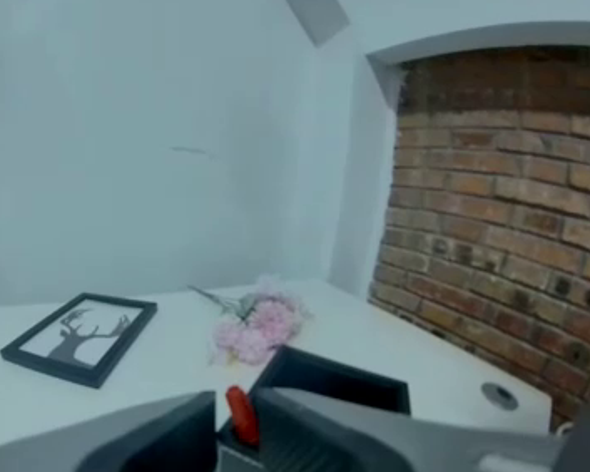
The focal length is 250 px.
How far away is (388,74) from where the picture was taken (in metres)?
0.720

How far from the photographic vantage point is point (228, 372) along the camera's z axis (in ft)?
0.886

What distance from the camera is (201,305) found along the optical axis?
43.2 cm

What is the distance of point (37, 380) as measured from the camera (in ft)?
0.498

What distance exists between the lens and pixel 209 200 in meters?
0.579

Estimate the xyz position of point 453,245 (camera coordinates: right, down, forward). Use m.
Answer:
(0.412, 0.016, 0.639)

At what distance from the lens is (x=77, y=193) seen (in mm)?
377

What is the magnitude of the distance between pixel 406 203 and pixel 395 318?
359mm

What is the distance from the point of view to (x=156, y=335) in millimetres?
307

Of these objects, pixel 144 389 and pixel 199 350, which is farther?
pixel 199 350

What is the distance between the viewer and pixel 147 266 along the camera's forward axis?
0.499 meters

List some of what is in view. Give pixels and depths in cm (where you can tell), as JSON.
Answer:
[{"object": "red pen", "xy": [243, 419]}, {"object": "holder", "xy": [346, 384], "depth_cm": 15.1}]

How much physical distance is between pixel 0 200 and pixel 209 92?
50.2cm

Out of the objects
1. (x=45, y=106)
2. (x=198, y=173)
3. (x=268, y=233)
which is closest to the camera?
(x=45, y=106)

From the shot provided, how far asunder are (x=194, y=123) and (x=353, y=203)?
451 mm

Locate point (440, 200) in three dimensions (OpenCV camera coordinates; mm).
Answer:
(388, -99, 669)

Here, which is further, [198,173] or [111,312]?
[198,173]

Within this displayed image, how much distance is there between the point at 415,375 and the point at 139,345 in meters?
0.392
